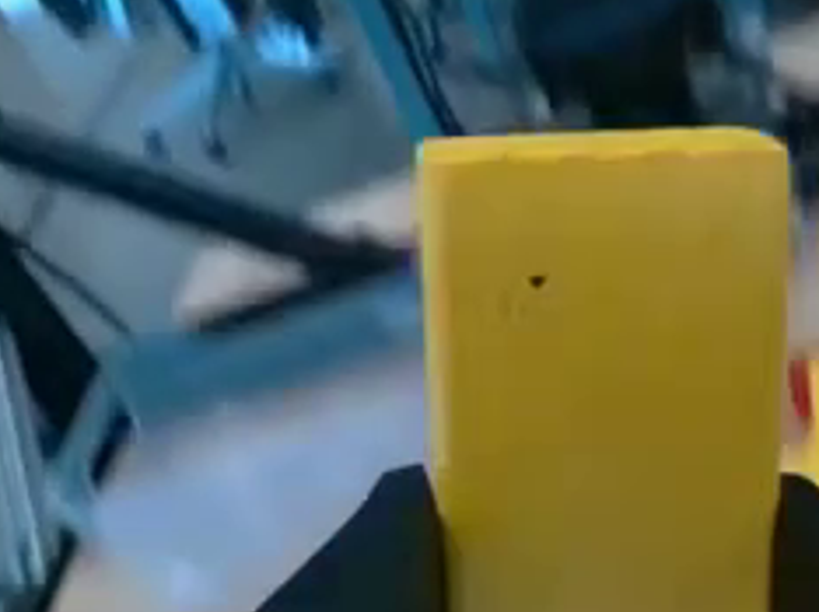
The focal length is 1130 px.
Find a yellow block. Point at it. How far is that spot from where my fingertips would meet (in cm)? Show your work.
Where the fingertips would meet: pixel (612, 530), depth ~ 10.9 cm
Yellow block: pixel (603, 239), depth ~ 9.0 cm
Forward = object depth - fingertip depth = 9.0 - 10.9 = -1.9 cm
Right of the fingertips ~ -0.3 cm
Down from the fingertips ~ -2.6 cm
Distance = sqrt(forward**2 + right**2 + down**2) = sqrt((-1.9)**2 + (-0.3)**2 + (-2.6)**2) = 3.2 cm
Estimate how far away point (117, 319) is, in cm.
66.2
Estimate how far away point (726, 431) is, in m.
0.093
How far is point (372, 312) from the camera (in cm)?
56.5
